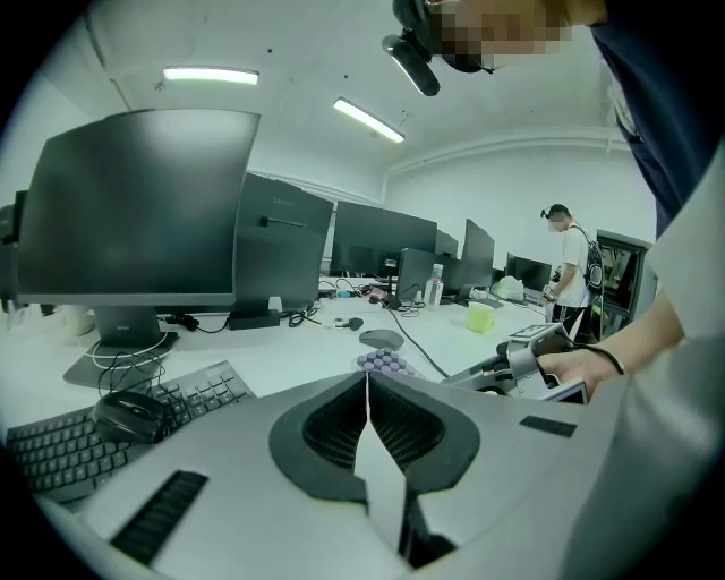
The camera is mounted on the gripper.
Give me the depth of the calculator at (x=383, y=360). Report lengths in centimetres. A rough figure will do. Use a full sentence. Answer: From the lens, the calculator at (x=383, y=360) is about 27cm away.
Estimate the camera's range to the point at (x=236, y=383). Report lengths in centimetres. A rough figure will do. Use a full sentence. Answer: The z-distance from the camera to the point at (x=236, y=383) is 19cm.
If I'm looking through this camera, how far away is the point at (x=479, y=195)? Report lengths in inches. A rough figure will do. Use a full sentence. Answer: From the viewpoint of this photo, the point at (x=479, y=195) is 85in away.
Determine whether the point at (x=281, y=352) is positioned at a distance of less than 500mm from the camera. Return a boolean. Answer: true
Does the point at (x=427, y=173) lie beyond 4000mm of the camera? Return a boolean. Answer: false
